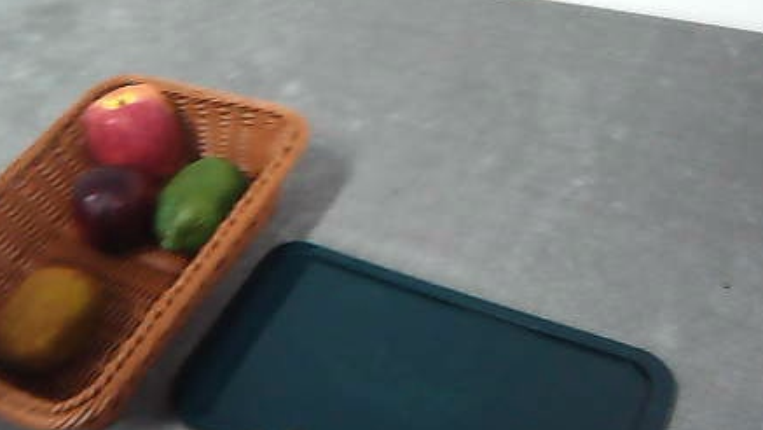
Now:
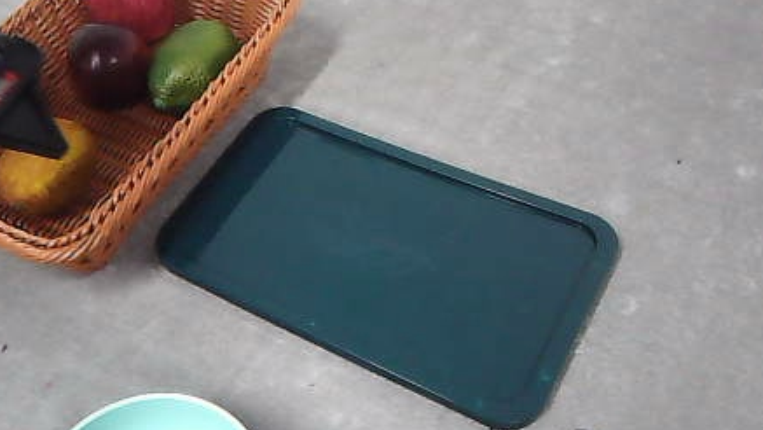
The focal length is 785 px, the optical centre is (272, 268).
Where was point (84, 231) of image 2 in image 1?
[90, 393]
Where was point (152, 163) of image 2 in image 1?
[161, 314]
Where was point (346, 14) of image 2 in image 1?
[356, 142]
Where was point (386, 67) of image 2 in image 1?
[403, 194]
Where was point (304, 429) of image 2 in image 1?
out of view
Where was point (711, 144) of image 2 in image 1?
[758, 264]
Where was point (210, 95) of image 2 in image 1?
[220, 236]
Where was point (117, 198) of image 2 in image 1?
[125, 354]
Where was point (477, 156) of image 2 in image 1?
[507, 286]
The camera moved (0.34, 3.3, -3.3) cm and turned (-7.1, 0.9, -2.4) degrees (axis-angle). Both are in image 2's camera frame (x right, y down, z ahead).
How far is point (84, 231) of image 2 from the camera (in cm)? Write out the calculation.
In image 1: (90, 393)
Lens distortion: small
Without the rotation = (90, 393) rotated by (7.1, -0.9, 2.4) degrees = (76, 287)
Parallax in y = 287 − 231 = 56 px
Pixels from centre = 287 − 268 = 19 px
Depth = (focal length × move down − pixels from centre × move ahead) ÷ parallax = (785 × 3.3 − 19 × (-3.3)) ÷ 56 = (2590.5 − (-62.7)) ÷ 56 = 2653.2 ÷ 56 = 47.4 cm
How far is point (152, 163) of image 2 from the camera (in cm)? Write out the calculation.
In image 1: (161, 314)
Lens distortion: small
Without the rotation = (161, 314) rotated by (7.1, -0.9, 2.4) degrees = (148, 212)
Parallax in y = 212 − 163 = 49 px
Pixels from centre = 212 − 268 = -56 px
Depth = (focal length × move down − pixels from centre × move ahead) ÷ parallax = (785 × 3.3 − (-56) × (-3.3)) ÷ 49 = (2590.5 − 184.8) ÷ 49 = 2405.7 ÷ 49 = 49.1 cm
